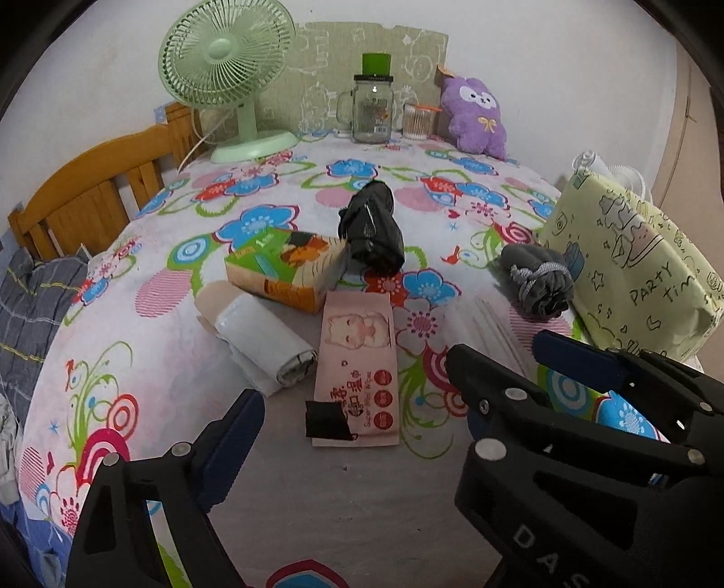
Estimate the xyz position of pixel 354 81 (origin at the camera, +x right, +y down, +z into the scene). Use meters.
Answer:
(-0.024, -0.516, 0.451)

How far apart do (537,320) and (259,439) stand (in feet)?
0.638

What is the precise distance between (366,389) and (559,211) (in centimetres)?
21.4

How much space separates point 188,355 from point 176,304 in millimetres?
53

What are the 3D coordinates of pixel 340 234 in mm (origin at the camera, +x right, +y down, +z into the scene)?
(-17, -54, 180)

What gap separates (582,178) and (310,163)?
1.147 ft

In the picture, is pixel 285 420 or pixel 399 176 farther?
pixel 399 176

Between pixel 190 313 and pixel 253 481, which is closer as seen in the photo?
pixel 253 481

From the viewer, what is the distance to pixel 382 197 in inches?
7.77

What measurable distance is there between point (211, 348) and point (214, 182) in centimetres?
31.0

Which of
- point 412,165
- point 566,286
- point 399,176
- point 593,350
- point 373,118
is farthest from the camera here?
point 373,118

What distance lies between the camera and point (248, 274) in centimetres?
16.4

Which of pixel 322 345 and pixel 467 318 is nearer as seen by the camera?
pixel 322 345

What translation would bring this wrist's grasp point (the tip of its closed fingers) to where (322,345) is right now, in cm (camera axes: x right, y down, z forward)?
(-2.2, -1.9, 1.4)

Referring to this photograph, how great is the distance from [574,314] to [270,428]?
23.2 cm

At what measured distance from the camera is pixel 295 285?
0.516 feet

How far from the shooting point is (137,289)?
0.181m

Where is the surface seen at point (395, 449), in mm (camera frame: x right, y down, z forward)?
(14, 62, 119)

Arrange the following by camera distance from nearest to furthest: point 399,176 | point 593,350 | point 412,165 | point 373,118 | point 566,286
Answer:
1. point 593,350
2. point 566,286
3. point 399,176
4. point 412,165
5. point 373,118

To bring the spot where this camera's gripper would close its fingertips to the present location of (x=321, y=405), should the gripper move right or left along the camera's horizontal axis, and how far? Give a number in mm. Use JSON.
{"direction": "left", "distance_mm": 20}

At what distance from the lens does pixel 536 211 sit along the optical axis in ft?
0.993

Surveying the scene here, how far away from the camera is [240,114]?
373 millimetres

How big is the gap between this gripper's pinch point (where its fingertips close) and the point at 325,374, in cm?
2.0

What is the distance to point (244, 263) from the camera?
0.164m

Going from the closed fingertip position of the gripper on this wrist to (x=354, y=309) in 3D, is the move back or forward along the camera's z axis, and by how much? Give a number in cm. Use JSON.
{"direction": "forward", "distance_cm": 3.2}

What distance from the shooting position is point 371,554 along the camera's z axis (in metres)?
0.085

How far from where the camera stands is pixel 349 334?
14.9 cm
